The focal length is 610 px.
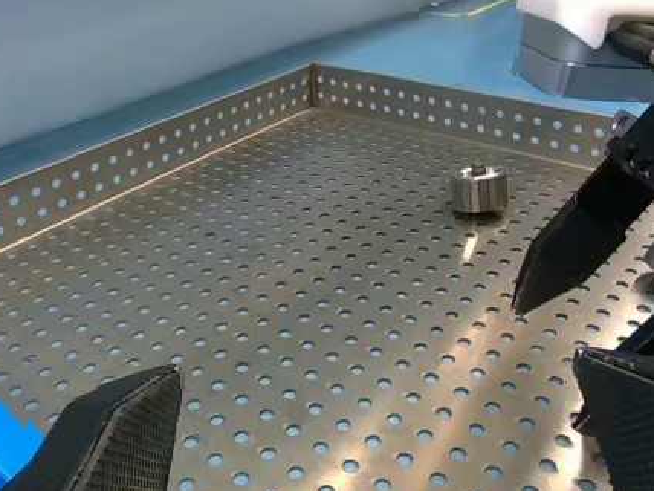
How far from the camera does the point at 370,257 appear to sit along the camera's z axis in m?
0.345

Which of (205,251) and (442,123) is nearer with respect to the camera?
(205,251)

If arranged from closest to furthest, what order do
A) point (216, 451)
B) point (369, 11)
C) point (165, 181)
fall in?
point (216, 451) → point (165, 181) → point (369, 11)

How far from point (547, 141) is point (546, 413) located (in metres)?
0.252

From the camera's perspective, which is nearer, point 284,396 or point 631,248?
point 284,396

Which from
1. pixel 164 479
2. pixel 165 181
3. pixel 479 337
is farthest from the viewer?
pixel 165 181

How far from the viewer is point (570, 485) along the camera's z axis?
21.1 cm

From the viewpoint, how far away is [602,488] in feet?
0.686

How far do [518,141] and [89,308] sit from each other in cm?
31.8

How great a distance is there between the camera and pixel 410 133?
0.498m

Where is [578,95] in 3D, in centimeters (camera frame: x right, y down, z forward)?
(6.9, -4.1, 16.8)

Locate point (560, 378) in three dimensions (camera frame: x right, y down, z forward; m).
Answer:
(0.100, 0.057, 0.256)

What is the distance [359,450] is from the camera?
0.754ft

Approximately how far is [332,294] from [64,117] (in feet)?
1.177

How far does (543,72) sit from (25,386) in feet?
0.813

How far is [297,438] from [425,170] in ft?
0.829

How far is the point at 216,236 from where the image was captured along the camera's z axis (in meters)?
0.377

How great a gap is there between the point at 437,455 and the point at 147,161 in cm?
31.4

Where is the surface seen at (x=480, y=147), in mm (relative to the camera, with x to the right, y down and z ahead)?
(116, -74, 465)

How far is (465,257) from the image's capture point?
0.340m

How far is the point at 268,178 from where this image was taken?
0.443 metres

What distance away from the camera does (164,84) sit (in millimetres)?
617

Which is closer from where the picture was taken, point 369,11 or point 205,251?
point 205,251
